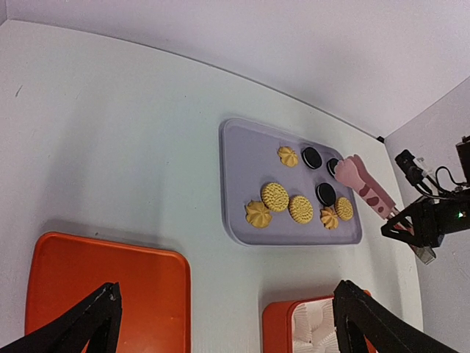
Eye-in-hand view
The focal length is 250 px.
Q1. In a vertically flipped version of this photo, is the orange lid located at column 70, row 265 on the right or left?
A1. Left.

Q2. Stitching this image onto the left end of a panorama, would the orange lid sit nearer the stitch line than the far edge?
A2. No.

